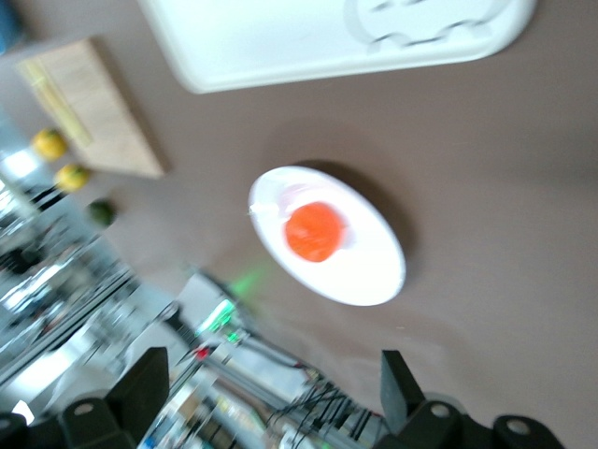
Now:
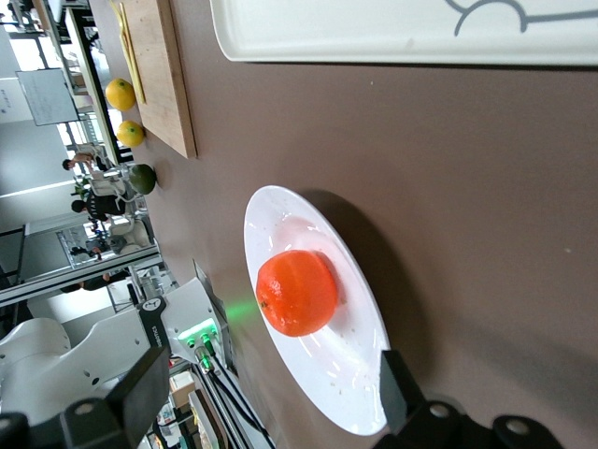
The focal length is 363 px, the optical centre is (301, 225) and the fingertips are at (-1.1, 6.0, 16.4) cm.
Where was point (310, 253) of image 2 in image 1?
[313, 203]
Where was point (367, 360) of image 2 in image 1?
[380, 249]
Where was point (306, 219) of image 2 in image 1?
[304, 182]
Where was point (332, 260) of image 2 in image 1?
[330, 202]
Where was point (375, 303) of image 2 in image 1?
[374, 211]
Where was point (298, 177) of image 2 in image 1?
[283, 157]
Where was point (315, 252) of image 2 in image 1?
[316, 201]
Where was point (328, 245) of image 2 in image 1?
[325, 193]
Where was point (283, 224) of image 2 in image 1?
[284, 193]
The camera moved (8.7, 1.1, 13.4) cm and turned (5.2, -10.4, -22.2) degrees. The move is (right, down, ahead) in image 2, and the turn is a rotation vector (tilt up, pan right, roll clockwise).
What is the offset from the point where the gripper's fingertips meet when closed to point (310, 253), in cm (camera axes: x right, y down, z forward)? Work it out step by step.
Match in image 1: (313, 203)
Lens distortion: small
Corrected for the turn = (313, 203) rotated by (-5.2, 10.4, 22.2) degrees = (380, 254)
Disparity in x = 380 − 310 = 70 px
Pixels from centre = 380 − 301 = 79 px
Depth = (focal length × move right − pixels from centre × move ahead) ÷ disparity = (363 × 8.7 − 79 × 13.4) ÷ 70 = (3158.1 − 1058.6) ÷ 70 = 2099.5 ÷ 70 = 30.0 cm
Right of the camera = (x − centre x) × depth ÷ focal length = (310 − 301) × 30.0 ÷ 363 = 0.7 cm
Down from the camera = (y − centre y) × depth ÷ focal length = (253 − 225) × 30.0 ÷ 363 = 2.3 cm
From the fingertips = (right, down, depth) − fingertips = (0.7, 2.3, 30.0) − (-1.1, 6.0, 16.4) = (1.8, -3.7, 13.6) cm
Would closing now pinch that exact spot? no
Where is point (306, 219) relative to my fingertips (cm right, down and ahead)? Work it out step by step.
Match in image 1: (304, 182)
Lens distortion: small
Corrected for the turn = (304, 182) rotated by (-5.2, 10.4, 22.2) degrees = (379, 231)
Disparity in x = 379 − 306 = 73 px
Pixels from centre = 379 − 301 = 78 px
Depth = (focal length × move right − pixels from centre × move ahead) ÷ disparity = (363 × 8.7 − 78 × 13.4) ÷ 73 = (3158.1 − 1045.2) ÷ 73 = 2112.9 ÷ 73 = 28.9 cm
Right of the camera = (x − centre x) × depth ÷ focal length = (306 − 301) × 28.9 ÷ 363 = 0.4 cm
Down from the camera = (y − centre y) × depth ÷ focal length = (219 − 225) × 28.9 ÷ 363 = -0.5 cm
From the fingertips = (right, down, depth) − fingertips = (0.4, -0.5, 28.9) − (-1.1, 6.0, 16.4) = (1.5, -6.5, 12.5) cm
Would closing now pinch that exact spot? no
